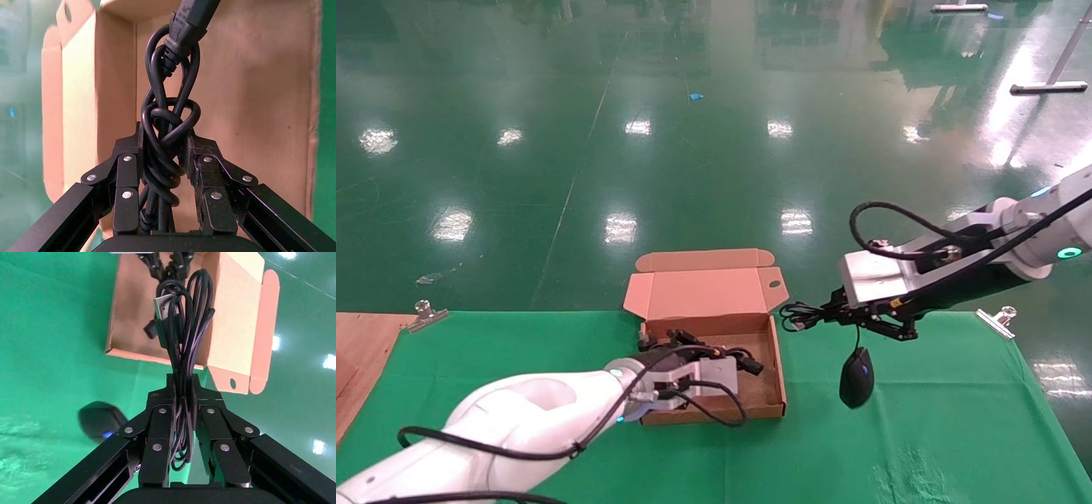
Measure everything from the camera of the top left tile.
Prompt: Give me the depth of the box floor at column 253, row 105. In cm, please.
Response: 19.5cm

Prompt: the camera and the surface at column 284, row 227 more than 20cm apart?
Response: no

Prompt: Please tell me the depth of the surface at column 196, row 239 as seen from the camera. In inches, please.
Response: 2.9in

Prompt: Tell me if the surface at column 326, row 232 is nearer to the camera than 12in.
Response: yes

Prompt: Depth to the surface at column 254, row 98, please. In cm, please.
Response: 19.4cm

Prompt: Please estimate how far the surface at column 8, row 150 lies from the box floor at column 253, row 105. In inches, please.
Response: 20.5in

